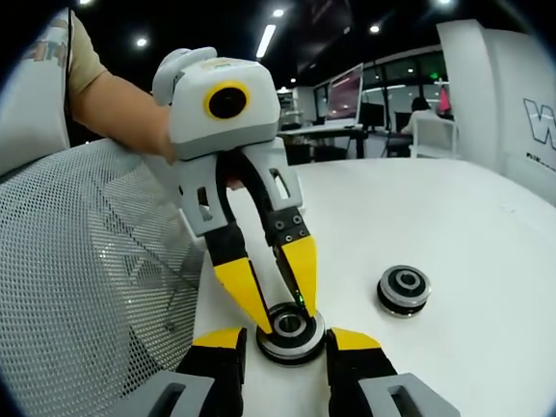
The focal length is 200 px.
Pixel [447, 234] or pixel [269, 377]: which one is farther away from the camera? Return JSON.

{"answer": "pixel [447, 234]"}

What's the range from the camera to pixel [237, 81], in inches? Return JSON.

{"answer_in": 4.0}

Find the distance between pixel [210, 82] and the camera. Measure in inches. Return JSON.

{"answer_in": 3.7}

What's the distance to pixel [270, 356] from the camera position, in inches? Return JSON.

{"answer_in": 3.8}

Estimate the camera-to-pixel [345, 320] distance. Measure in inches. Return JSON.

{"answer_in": 4.8}

